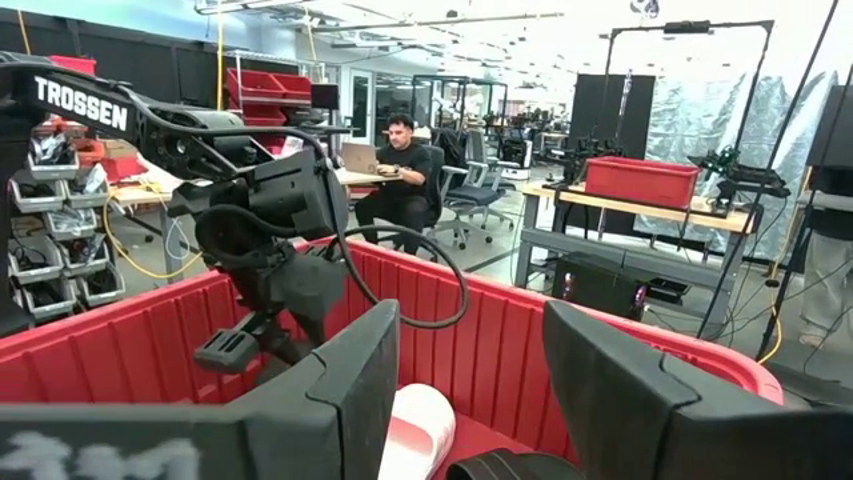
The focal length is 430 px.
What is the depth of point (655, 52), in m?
4.096
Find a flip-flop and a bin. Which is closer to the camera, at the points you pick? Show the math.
Flip-flop: pixel (421, 427), depth: about 48.0 cm
Bin: pixel (656, 184), depth: about 239.7 cm
Depths: 48.0 < 239.7
Closer: flip-flop
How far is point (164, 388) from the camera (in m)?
0.474
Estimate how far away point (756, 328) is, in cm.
266.6
